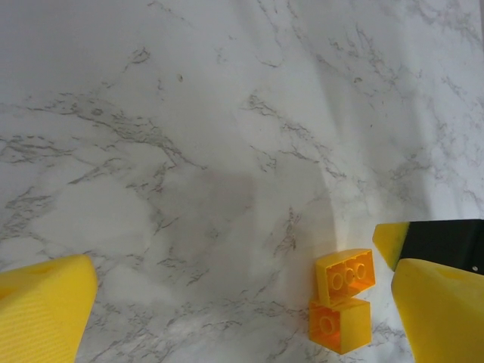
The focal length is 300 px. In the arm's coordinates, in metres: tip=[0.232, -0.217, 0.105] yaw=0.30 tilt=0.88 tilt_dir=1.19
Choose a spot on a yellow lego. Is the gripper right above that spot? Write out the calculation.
Yellow lego: at (340, 328)
Going straight down, the gripper lands at: (146, 246)
Gap right in the picture ~ 0.135 m
Gap up in the picture ~ -0.063 m
Picture right, in the arm's axes = (cos(yaw), sin(yaw)) = (cos(0.30), sin(0.30)) = (0.955, 0.296)
Picture up, in the arm's axes = (-sin(yaw), cos(yaw)) = (-0.296, 0.955)
Move = gap right * picture right + gap up * picture up = 0.135 * (0.955, 0.296) + (-0.063) * (-0.296, 0.955) = (0.148, -0.020) m
Target = tip + move = (0.232, -0.217) + (0.148, -0.020) = (0.380, -0.237) m
Distance to move = sqrt(0.148**2 + (-0.020)**2) = 0.149 m
Lined up (within 0.02 m)? 0.149 >= 0.02, so no
